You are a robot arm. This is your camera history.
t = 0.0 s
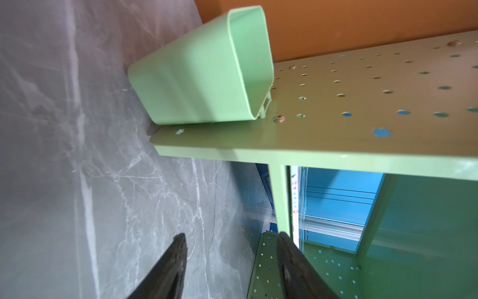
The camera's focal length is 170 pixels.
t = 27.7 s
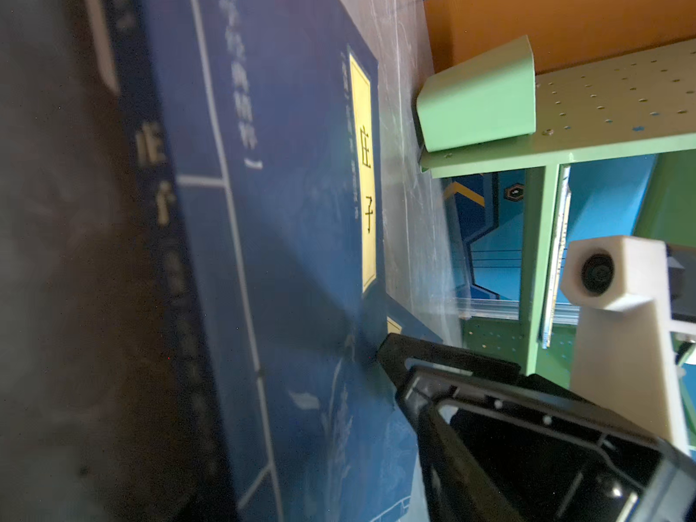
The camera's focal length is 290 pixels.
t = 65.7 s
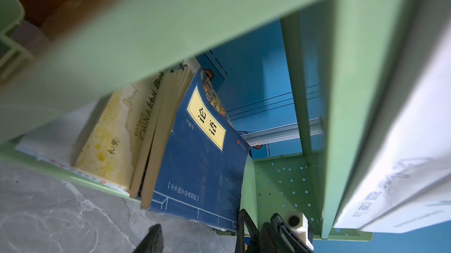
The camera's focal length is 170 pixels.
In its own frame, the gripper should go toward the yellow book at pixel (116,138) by 72 millimeters to the left and 26 millimeters up.
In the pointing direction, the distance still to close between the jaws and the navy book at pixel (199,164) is 93 millimeters.
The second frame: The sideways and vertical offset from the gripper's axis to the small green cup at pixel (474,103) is 118 millimeters to the right and 85 millimeters up.
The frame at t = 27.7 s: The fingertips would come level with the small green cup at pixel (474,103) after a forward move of 230 millimeters.
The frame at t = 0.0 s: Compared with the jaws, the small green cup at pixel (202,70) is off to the left.
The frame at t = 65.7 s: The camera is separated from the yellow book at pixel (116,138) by 133 millimeters.
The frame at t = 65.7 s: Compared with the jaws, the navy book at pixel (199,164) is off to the left.
